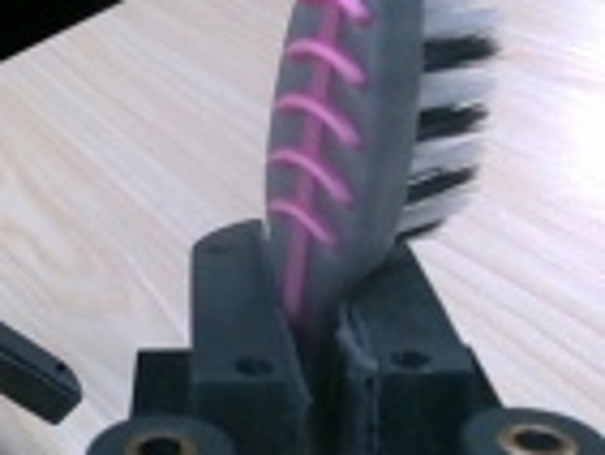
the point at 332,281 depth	3.6 in.
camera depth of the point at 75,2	44.3 in.
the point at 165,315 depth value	14.6 in.
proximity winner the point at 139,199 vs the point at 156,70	The point at 139,199.
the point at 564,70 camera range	18.2 in.
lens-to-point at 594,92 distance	17.6 in.
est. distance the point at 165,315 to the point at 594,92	8.9 in.
